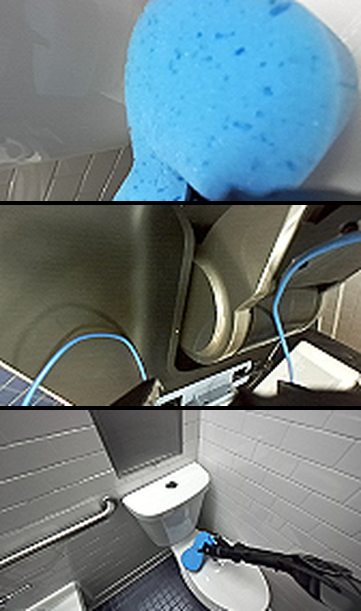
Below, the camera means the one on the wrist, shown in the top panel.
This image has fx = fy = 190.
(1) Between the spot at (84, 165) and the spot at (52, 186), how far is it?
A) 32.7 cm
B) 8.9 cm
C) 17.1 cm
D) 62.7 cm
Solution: B) 8.9 cm
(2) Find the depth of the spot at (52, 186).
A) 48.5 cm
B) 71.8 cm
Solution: A) 48.5 cm
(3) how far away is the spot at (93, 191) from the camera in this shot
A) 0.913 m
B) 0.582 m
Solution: B) 0.582 m
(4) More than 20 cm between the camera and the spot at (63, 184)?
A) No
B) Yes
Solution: B) Yes
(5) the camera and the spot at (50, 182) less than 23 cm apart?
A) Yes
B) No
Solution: B) No
